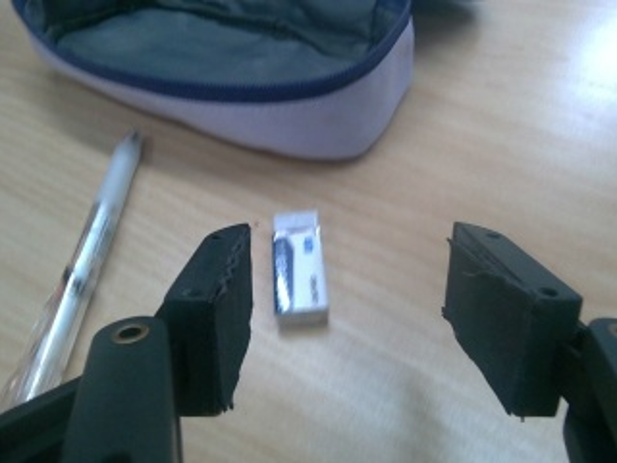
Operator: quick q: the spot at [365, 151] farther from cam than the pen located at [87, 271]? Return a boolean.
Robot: True
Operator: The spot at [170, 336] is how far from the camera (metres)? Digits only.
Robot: 0.070
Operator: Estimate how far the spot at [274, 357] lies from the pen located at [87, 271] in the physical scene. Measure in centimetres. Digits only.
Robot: 7.8
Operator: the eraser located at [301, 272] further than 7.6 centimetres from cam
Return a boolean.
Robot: True
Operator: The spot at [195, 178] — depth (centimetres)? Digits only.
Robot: 19.4
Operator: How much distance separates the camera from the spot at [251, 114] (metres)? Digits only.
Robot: 0.167
